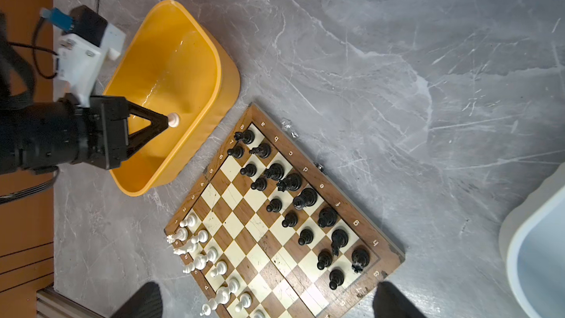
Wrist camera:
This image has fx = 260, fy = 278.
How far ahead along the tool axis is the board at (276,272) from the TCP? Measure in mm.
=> 162
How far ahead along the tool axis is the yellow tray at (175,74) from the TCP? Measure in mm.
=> 360
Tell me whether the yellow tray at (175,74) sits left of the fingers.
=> yes
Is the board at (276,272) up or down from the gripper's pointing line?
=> down
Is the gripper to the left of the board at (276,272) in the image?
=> yes
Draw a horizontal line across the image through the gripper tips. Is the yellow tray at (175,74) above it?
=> yes
